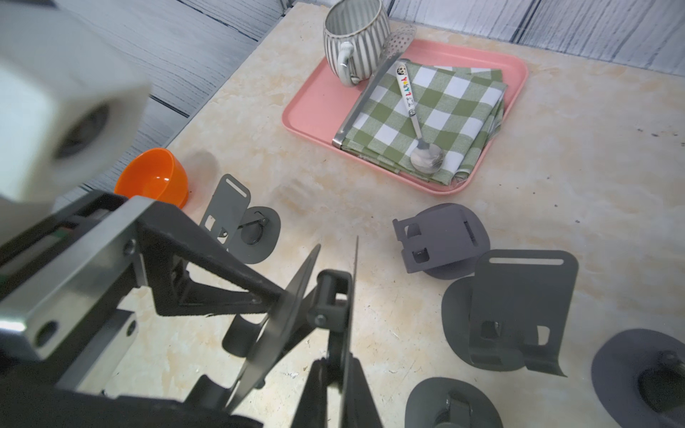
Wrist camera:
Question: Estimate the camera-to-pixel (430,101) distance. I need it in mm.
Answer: Approximately 328 mm.

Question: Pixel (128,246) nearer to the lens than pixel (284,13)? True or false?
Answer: True.

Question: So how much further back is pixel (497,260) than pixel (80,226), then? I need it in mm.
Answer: Approximately 80 mm.

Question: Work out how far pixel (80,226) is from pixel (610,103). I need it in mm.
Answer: Approximately 475 mm.

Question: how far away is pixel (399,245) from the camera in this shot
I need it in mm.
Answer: Approximately 285 mm.

